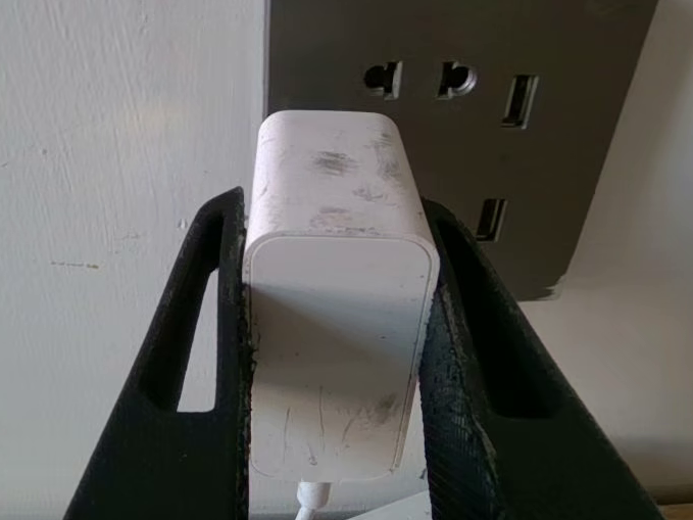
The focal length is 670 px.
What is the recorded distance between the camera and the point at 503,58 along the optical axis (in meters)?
0.153

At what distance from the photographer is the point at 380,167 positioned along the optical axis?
11.8cm

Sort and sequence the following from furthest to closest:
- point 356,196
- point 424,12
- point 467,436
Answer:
point 424,12 → point 356,196 → point 467,436

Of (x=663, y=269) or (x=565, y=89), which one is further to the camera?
(x=663, y=269)

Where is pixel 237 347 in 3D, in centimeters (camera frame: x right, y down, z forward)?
(-1.6, 1.2, 9.2)

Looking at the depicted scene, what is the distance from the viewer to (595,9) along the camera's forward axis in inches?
5.90

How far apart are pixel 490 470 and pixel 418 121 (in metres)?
0.100

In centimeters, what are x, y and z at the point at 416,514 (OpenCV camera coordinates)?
(2.4, 8.9, 23.7)

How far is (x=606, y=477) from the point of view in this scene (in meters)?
0.075

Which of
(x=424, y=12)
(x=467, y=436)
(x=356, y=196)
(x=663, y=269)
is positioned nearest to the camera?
(x=467, y=436)

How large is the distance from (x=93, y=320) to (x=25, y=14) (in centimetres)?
8.8

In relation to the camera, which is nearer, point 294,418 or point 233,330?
point 233,330

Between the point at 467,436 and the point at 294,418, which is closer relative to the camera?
the point at 467,436

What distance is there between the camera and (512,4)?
5.76 inches

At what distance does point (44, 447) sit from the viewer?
0.215 meters

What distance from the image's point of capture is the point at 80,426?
211 mm

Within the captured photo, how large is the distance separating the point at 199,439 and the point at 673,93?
0.490 ft

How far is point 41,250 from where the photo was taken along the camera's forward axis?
0.565 feet

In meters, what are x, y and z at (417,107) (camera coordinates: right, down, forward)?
(0.016, -0.036, 0.156)

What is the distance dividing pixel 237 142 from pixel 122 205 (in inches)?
1.38

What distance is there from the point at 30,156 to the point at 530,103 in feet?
0.402

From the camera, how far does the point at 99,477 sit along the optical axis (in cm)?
7.0

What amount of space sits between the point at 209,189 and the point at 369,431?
0.263ft
